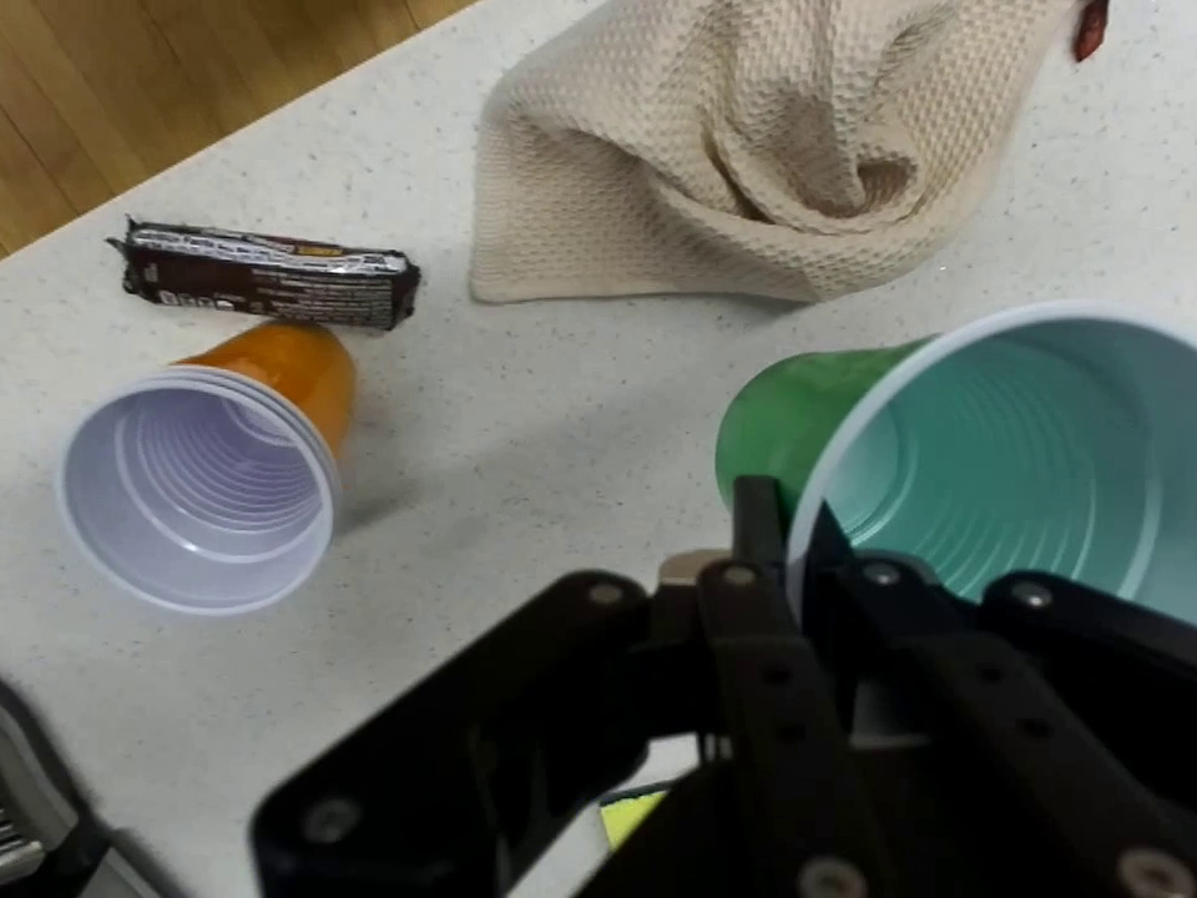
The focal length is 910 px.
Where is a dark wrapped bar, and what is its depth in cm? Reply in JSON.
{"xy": [264, 278], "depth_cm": 39.9}
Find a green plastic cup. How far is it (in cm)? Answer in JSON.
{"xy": [1034, 463], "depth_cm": 22.3}
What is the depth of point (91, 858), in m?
0.52
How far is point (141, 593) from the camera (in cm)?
32.2
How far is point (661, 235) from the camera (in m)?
0.41
